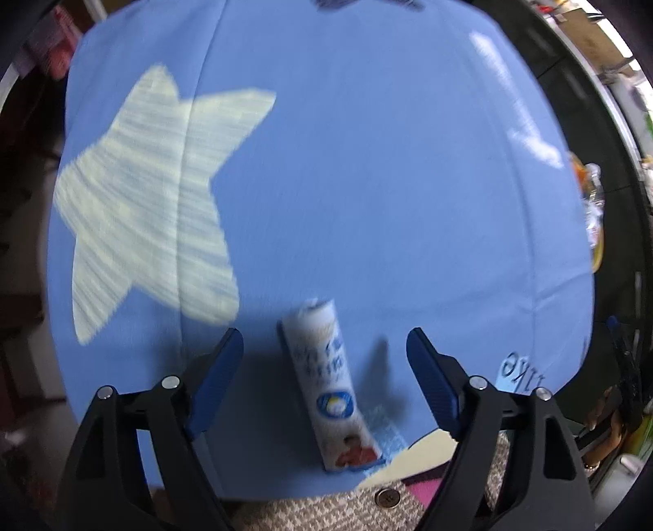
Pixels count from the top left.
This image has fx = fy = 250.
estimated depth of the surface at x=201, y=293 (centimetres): 12
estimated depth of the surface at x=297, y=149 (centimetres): 14
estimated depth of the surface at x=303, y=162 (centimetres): 14
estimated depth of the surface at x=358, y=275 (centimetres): 14
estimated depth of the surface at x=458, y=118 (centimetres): 16
